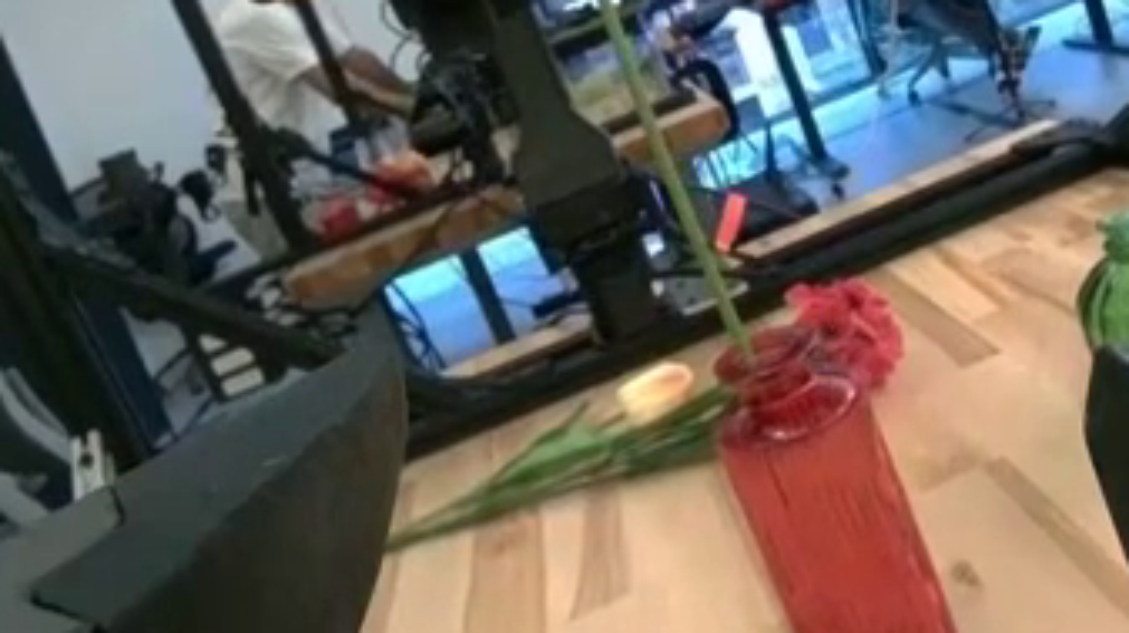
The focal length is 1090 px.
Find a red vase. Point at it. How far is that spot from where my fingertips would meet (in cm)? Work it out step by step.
Where the fingertips would meet: at (780, 399), depth ~ 10.9 cm
Red vase: at (805, 460), depth ~ 33.5 cm
Ahead = object depth - fingertip depth = 33.5 - 10.9 = 22.6 cm
Right of the fingertips ~ 3.0 cm
Down from the fingertips ~ 5.8 cm
Distance = sqrt(ahead**2 + right**2 + down**2) = sqrt(22.6**2 + 3.0**2 + 5.8**2) = 23.5 cm
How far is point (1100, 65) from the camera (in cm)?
431.2
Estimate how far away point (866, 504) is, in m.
0.340
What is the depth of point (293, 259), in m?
1.871
